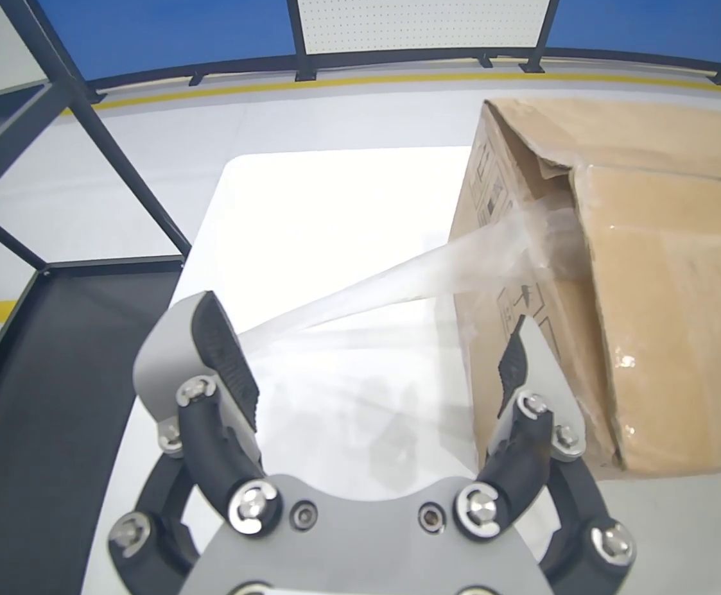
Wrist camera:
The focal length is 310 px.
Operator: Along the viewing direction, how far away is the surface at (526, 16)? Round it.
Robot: It's 1.7 m away.
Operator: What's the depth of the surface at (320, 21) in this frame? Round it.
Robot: The depth is 1.8 m.
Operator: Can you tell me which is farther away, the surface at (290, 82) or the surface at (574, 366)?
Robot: The more distant is the surface at (290, 82).
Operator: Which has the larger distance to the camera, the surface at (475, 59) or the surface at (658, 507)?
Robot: Probably the surface at (475, 59).
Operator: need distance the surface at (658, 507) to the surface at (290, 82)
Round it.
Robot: I'd say 2.4 m.
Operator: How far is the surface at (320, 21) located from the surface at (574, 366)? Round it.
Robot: Roughly 2.3 m in a straight line.
